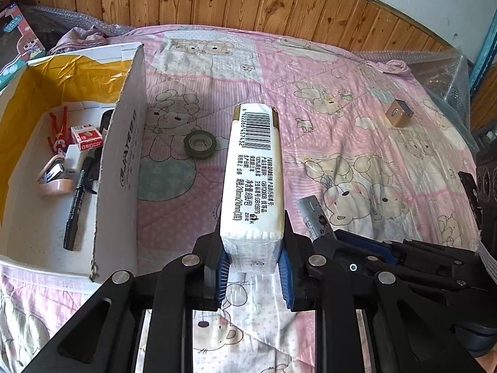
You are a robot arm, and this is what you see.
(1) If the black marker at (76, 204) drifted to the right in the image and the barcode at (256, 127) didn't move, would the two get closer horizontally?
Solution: yes
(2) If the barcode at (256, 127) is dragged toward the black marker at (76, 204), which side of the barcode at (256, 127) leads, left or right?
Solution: left
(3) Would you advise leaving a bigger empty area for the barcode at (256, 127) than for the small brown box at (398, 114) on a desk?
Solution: no
